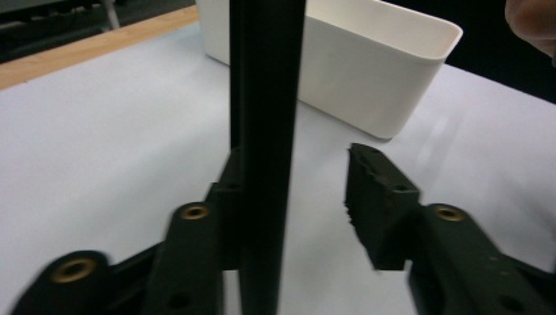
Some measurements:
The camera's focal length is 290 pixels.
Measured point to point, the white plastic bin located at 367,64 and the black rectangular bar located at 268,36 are 0.208 m apart.
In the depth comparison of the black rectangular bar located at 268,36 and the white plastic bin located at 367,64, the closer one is the black rectangular bar.
